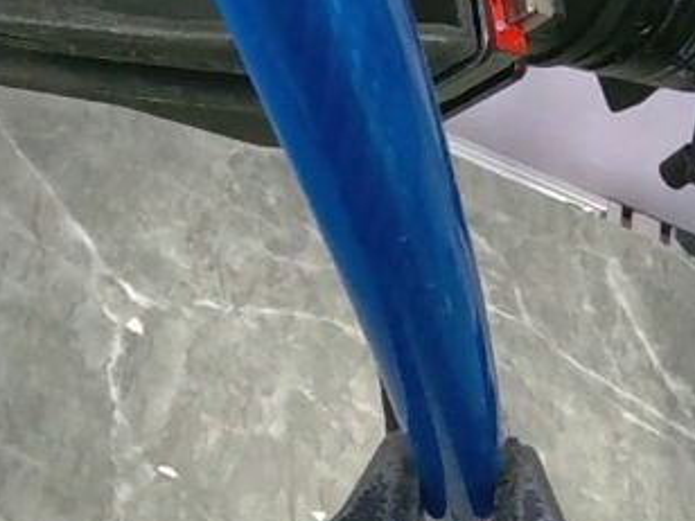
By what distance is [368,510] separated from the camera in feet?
0.36

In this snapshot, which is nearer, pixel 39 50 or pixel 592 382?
pixel 39 50

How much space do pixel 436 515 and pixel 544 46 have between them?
0.15 metres

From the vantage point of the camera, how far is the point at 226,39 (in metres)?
0.17

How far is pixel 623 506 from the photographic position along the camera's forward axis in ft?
1.57

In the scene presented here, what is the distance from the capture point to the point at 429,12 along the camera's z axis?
0.18 metres

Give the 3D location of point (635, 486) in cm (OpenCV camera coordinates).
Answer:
(15.0, 11.8, 48.7)

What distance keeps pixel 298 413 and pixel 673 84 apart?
0.837 feet

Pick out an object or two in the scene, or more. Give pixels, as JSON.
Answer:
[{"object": "cable", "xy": [335, 89]}]

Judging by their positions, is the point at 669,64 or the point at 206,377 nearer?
the point at 669,64

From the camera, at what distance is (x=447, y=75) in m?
0.19

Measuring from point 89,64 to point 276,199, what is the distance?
1.209 feet

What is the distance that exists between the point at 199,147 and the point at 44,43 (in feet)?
1.27

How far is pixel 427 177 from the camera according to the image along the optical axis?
8.8 cm

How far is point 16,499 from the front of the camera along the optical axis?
405 mm

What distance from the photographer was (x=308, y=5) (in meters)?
0.07

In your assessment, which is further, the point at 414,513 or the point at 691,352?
the point at 691,352

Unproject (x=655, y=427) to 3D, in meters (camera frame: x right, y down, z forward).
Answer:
(0.170, 0.092, 0.516)
